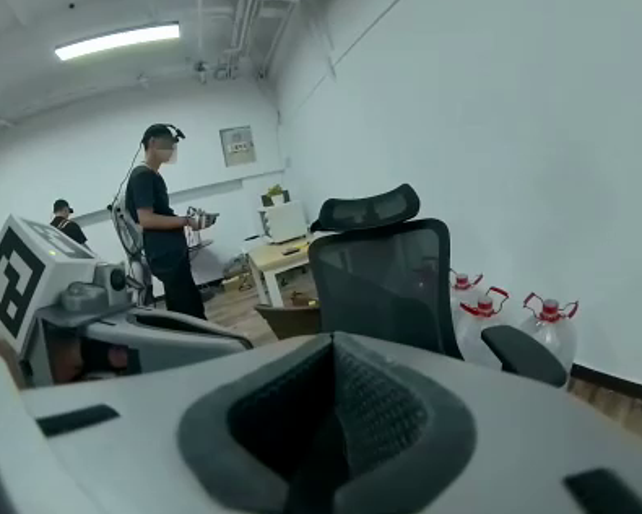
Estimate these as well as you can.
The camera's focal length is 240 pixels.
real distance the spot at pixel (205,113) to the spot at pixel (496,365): 4.2 metres.
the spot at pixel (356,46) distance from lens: 1.4 metres.
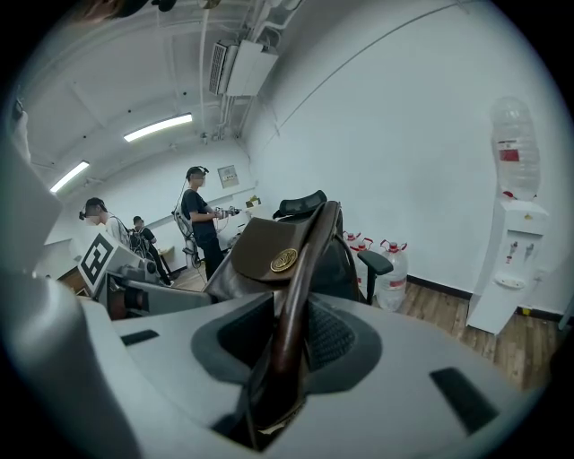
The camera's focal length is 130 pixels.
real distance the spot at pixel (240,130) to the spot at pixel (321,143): 3.0 metres.
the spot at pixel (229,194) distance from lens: 3.6 metres.
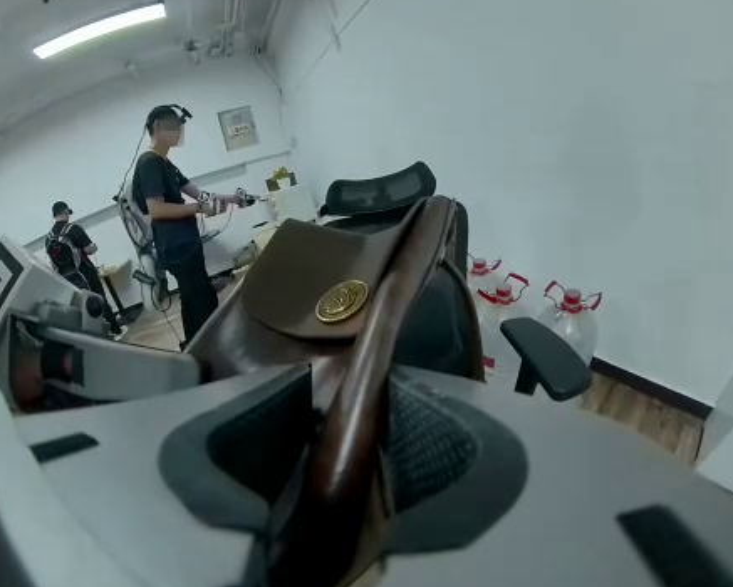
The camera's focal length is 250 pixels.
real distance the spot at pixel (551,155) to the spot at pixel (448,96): 0.6 metres.
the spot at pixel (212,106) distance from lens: 2.4 metres.
